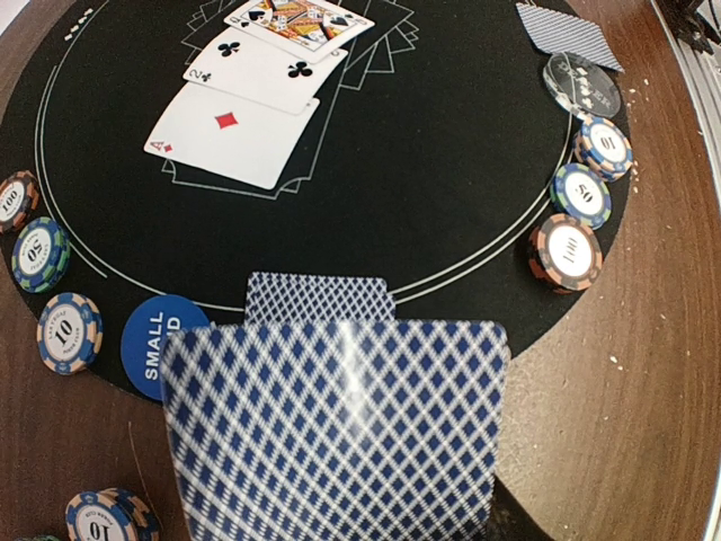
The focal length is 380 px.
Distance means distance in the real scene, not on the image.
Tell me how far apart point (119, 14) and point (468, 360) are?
0.349 m

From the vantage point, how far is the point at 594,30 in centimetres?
24.0

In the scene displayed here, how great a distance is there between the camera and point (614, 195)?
0.651 ft

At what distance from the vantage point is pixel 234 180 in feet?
0.583

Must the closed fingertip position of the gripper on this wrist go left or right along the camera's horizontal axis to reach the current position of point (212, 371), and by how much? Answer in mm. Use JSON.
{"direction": "left", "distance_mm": 24}

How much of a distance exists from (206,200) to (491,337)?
16.0 cm

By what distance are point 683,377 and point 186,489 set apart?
0.259m

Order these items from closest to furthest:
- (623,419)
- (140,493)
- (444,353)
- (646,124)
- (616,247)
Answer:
(444,353), (140,493), (623,419), (616,247), (646,124)

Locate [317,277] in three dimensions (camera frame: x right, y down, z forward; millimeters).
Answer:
(-24, -2, 168)

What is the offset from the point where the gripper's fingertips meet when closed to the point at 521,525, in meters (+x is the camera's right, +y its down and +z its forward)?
(0.028, -0.006, -0.034)

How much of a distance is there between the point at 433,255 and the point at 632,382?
13.6 cm

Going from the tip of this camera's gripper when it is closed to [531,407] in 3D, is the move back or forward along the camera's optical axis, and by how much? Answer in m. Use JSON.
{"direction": "forward", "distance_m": 0.073}

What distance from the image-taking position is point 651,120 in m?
0.225

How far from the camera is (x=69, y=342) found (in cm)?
14.1

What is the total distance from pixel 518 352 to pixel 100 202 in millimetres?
232

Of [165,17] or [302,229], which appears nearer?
[302,229]

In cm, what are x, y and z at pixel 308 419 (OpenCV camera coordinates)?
(-1.0, 2.1, 5.5)

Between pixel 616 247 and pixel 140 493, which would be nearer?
pixel 140 493

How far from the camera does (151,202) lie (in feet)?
0.562

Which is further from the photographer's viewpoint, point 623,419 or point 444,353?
point 623,419

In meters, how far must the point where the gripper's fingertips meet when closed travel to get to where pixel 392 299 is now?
0.086

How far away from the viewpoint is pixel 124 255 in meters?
0.164

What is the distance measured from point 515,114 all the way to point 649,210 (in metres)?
0.111

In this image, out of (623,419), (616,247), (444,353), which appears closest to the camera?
(444,353)

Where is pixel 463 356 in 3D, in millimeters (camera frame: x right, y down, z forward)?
(16, 12, 61)

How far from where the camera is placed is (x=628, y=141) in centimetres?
21.2

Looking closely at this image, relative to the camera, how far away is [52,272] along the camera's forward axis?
0.149 metres
